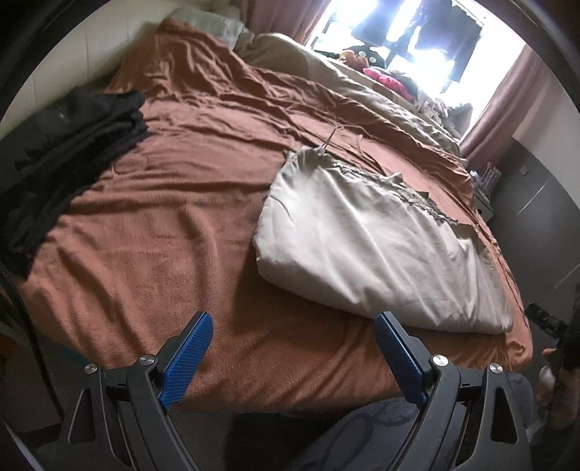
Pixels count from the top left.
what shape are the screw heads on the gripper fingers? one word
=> Round
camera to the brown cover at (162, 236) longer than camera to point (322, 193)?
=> No.
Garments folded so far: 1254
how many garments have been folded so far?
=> 1254 garments have been folded so far.
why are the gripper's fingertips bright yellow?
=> They aren't yellow, the fingertips are blue.
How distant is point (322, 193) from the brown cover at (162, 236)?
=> Approx. 23.8 cm.
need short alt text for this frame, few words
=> Gripper over a garment on a bed
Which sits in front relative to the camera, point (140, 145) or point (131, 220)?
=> Point (131, 220).
